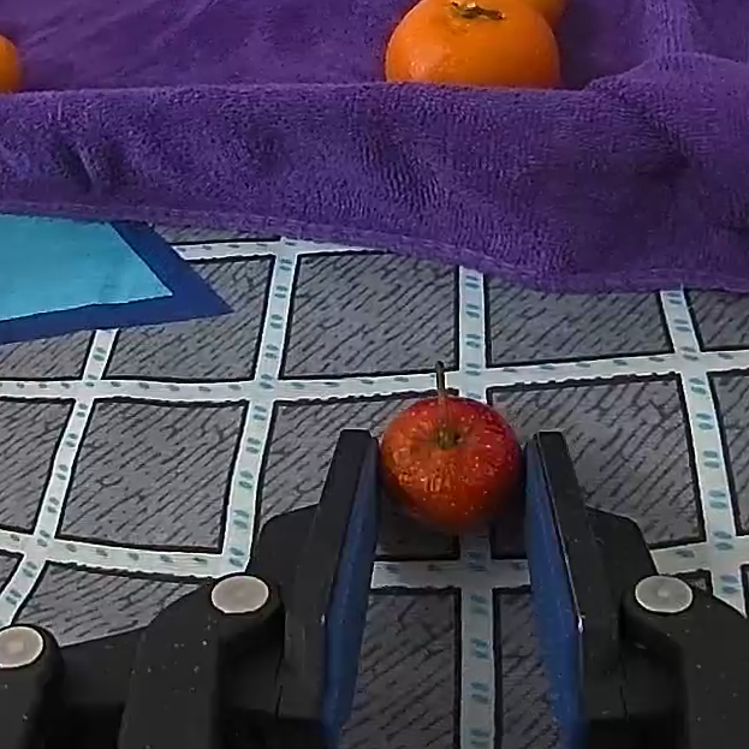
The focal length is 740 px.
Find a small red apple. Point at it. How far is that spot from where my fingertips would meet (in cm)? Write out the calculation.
Where the fingertips would meet: at (457, 470), depth ≈ 12.9 cm
Small red apple: at (450, 463), depth ≈ 10.9 cm
Ahead = object depth − fingertip depth = 10.9 − 12.9 = -2.0 cm
Right of the fingertips ≈ -0.1 cm
Down from the fingertips ≈ -0.7 cm
Total distance = √(ahead² + right² + down²) = √((-2.0)² + (-0.1)² + (-0.7)²) = 2.1 cm
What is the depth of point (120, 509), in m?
0.129
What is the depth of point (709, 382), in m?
0.136
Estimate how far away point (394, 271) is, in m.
0.164
